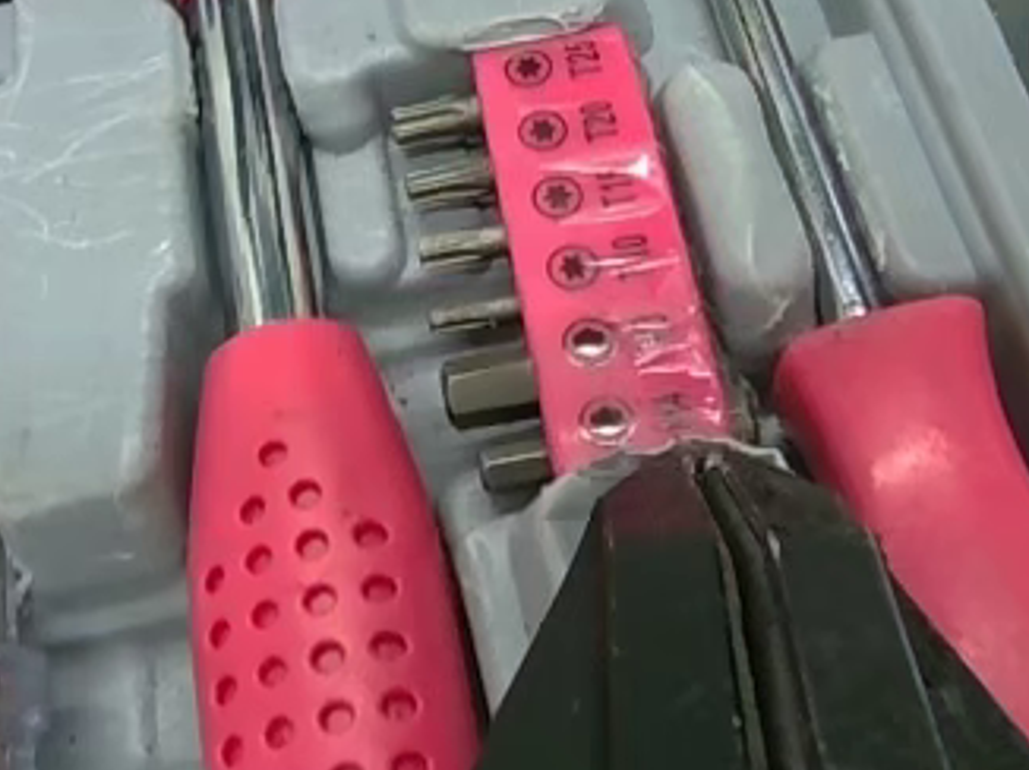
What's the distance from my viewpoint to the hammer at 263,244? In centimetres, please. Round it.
The hammer at 263,244 sits about 11 cm away.
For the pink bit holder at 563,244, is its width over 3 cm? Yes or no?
no
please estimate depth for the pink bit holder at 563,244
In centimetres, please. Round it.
Roughly 11 cm.
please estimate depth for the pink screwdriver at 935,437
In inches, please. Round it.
It's about 4 in away.
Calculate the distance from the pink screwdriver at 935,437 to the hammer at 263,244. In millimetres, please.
About 60 mm apart.
